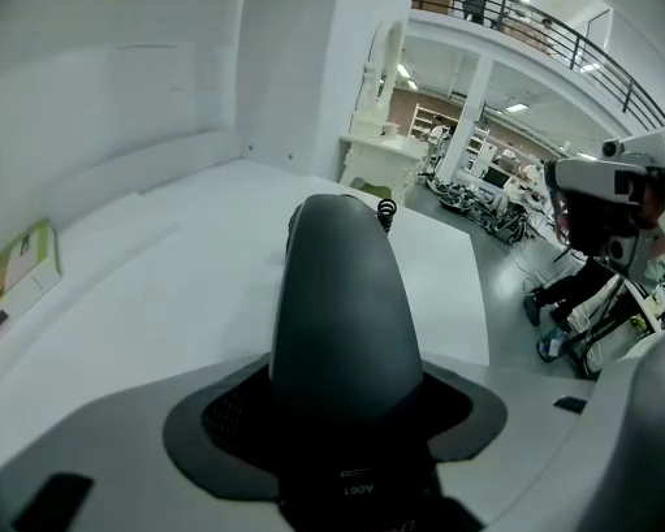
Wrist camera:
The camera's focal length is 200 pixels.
The camera sees the table at pixel column 177, row 279 at a depth of 16.9 centimeters.
Pixel column 426, row 182 sits 313.9 centimeters from the camera.
Comparing pixel column 475, row 208 and pixel column 154, row 316, the smaller distance from the camera belongs to pixel column 154, row 316.
By my estimate, pixel column 512, row 324 is 119.2 centimeters from the camera.
Subtracting the depth of pixel column 355, row 392 from that of pixel column 162, row 288 gives 8.1 centimeters.
From the lens, pixel column 500, row 286 is about 149.6 centimeters away.
